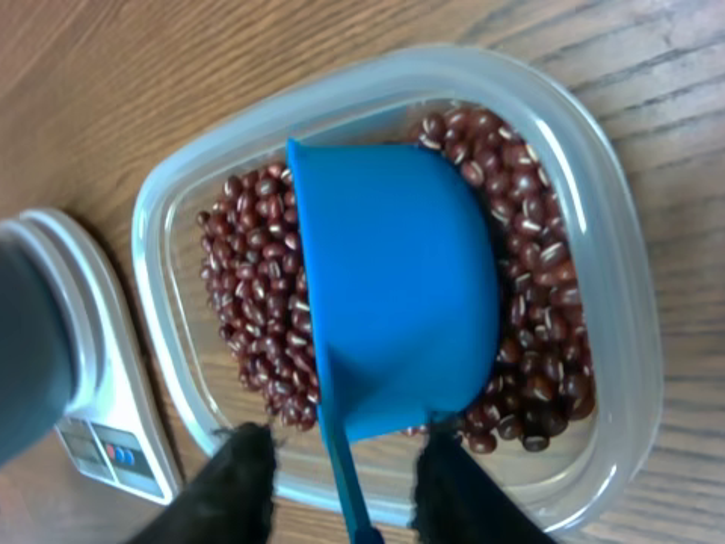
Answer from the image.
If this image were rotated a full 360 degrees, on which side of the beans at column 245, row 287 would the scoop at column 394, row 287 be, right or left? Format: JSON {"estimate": "right"}
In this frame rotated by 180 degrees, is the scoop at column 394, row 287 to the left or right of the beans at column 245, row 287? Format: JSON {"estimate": "left"}
